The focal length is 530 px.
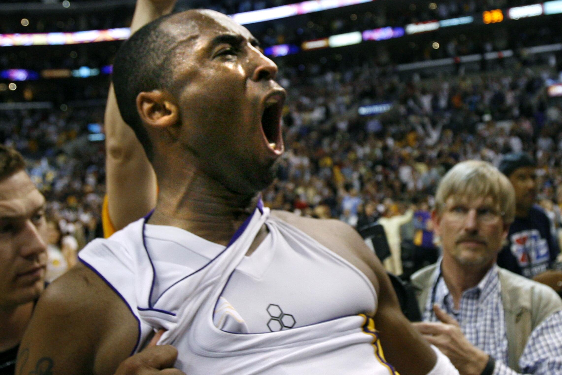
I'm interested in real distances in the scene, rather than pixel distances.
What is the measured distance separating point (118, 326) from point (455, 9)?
25.9 metres

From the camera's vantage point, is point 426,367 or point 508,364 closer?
point 426,367

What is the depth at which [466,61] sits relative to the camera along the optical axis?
75.3ft

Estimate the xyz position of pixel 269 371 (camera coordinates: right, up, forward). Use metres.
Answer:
(-0.02, -0.37, 1.06)

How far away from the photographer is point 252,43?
1.37 metres

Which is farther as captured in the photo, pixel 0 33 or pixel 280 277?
pixel 0 33

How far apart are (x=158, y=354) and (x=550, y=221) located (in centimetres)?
404

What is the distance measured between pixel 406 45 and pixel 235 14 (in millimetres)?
8731

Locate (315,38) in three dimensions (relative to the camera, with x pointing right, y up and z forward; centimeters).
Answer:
(170, 738, 2643)

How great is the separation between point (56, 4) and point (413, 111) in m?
20.0

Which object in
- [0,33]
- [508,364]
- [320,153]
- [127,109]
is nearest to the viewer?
[127,109]

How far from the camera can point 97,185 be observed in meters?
19.3

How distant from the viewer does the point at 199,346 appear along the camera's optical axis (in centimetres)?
108

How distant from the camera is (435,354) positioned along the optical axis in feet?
4.79

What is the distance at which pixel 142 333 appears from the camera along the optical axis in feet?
3.58

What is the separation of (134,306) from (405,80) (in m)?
23.1

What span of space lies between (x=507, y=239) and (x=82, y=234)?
11.4 m

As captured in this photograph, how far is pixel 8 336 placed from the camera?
174 centimetres

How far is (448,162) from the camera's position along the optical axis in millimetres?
4279

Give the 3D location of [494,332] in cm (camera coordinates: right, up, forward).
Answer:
(87, -59, 217)

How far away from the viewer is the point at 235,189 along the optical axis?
1.29m

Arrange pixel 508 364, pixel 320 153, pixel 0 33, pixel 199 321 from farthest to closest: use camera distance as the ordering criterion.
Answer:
pixel 0 33, pixel 320 153, pixel 508 364, pixel 199 321

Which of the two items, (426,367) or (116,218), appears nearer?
(426,367)
